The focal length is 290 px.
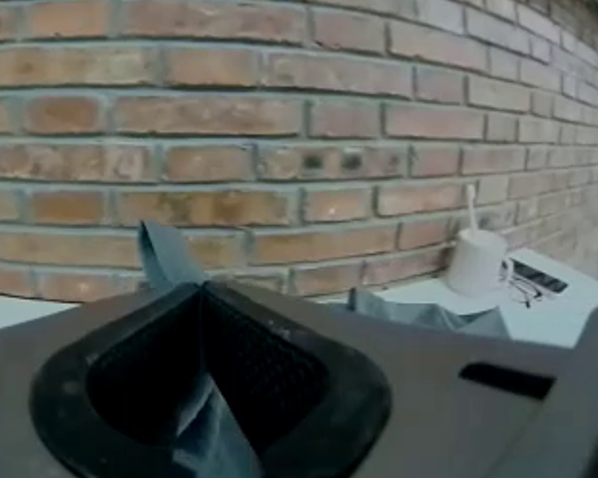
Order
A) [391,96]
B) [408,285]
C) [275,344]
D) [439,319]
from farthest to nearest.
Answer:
1. [408,285]
2. [439,319]
3. [391,96]
4. [275,344]

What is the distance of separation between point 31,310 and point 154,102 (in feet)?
1.080

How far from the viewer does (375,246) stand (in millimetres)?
484

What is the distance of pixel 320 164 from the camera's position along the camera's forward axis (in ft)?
1.269

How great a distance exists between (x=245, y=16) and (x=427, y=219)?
16.82 inches

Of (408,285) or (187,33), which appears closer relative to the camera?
(187,33)

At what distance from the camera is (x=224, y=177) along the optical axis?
1.120ft

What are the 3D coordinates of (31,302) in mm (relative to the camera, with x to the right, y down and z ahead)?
(-350, 118, 302)

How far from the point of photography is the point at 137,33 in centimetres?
22.8

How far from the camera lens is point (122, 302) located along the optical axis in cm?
8.8

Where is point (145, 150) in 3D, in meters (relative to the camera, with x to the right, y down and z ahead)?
(-0.174, -0.097, 0.289)

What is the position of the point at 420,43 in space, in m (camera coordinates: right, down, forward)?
(0.202, -0.271, 0.380)

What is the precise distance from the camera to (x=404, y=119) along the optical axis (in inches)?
16.39

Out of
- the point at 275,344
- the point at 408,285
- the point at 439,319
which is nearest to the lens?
the point at 275,344

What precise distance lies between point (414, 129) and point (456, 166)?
12.4cm

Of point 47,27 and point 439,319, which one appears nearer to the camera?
point 47,27

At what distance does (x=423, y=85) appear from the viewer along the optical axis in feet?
1.342

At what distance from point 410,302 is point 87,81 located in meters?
0.560

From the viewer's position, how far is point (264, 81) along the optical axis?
1.022 ft

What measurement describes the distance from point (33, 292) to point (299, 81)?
465mm

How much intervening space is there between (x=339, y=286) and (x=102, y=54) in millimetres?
468

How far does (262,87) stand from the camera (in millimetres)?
315

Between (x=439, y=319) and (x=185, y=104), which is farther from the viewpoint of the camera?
(x=439, y=319)
